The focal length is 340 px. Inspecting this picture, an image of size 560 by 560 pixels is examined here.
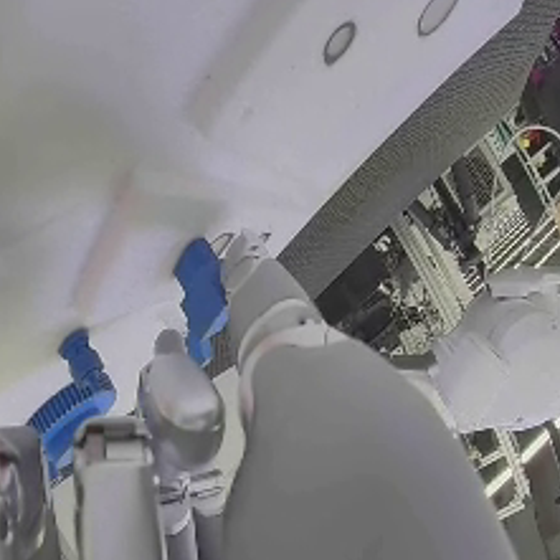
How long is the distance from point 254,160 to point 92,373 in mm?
93

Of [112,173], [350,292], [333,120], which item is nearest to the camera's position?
[112,173]

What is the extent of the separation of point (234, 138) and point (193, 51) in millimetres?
34

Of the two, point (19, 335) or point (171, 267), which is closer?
point (19, 335)

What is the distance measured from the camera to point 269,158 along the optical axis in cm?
13.8

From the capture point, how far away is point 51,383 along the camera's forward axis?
0.448ft

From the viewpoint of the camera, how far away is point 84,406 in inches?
6.10

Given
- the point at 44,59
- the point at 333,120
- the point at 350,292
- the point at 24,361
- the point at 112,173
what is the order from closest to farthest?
1. the point at 44,59
2. the point at 112,173
3. the point at 24,361
4. the point at 333,120
5. the point at 350,292

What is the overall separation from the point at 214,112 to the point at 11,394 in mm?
118

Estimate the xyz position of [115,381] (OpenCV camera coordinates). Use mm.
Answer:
(-108, 49, 204)

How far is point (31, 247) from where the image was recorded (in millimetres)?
79

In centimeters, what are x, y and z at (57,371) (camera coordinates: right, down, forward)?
(-10.1, 2.8, 13.3)

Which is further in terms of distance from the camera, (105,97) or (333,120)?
(333,120)

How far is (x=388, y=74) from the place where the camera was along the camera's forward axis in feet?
0.473

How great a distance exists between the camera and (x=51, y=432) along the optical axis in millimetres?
144

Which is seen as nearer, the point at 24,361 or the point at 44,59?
the point at 44,59

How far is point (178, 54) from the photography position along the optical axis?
7.5cm

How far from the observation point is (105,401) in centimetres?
16.7

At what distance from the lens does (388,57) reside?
0.131 metres

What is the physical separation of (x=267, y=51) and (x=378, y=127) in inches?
4.69

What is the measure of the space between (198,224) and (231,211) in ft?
0.057

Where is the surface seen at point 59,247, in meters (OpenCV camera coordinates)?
(-0.062, -0.011, 0.088)

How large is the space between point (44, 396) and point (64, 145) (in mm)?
116
